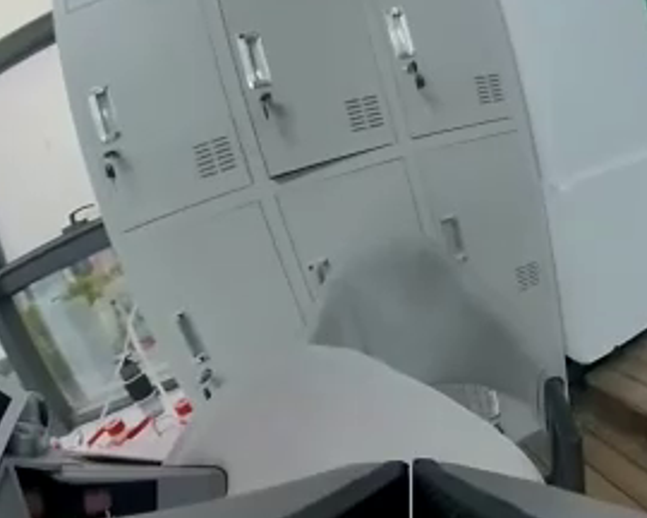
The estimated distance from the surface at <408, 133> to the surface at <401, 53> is 166 mm.
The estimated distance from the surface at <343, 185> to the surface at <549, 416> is 542 mm.
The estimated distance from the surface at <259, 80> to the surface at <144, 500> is 674 mm.
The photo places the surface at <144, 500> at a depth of 179 mm.
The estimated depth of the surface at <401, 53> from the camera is 684 mm.
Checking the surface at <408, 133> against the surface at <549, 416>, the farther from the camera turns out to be the surface at <408, 133>.
